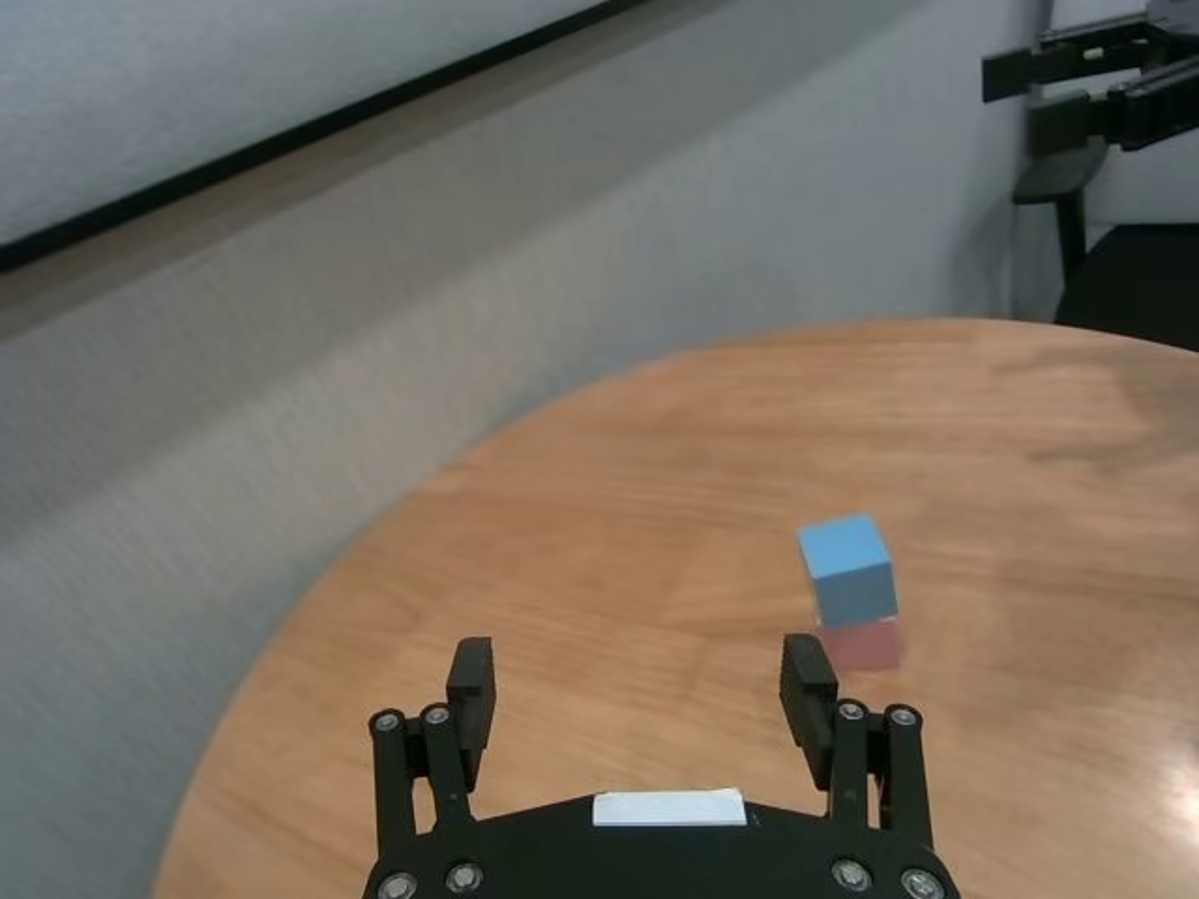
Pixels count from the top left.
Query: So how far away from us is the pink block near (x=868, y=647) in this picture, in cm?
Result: 30.0 cm.
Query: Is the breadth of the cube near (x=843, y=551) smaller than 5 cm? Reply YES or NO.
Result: YES.
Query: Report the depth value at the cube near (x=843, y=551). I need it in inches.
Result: 11.2 in.
